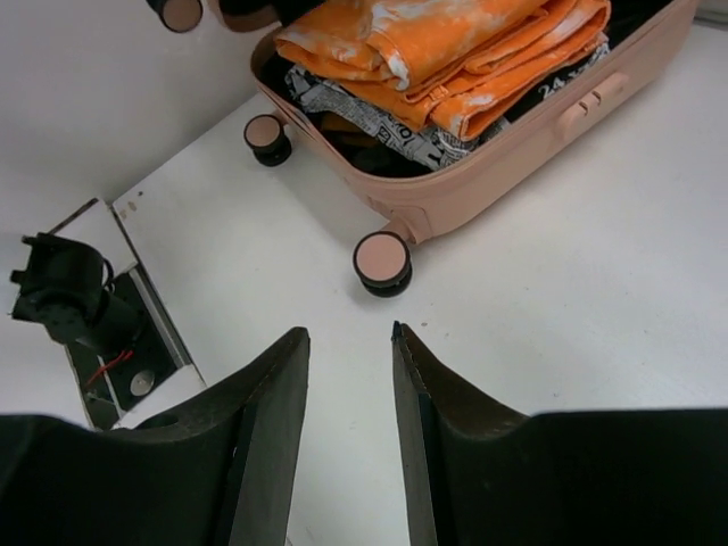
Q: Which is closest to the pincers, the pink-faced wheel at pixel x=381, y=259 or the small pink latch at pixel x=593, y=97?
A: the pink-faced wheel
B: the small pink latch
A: A: the pink-faced wheel
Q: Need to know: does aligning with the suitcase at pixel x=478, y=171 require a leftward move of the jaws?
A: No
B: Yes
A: A: No
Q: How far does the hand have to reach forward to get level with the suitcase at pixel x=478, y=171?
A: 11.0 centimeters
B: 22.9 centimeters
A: B: 22.9 centimeters
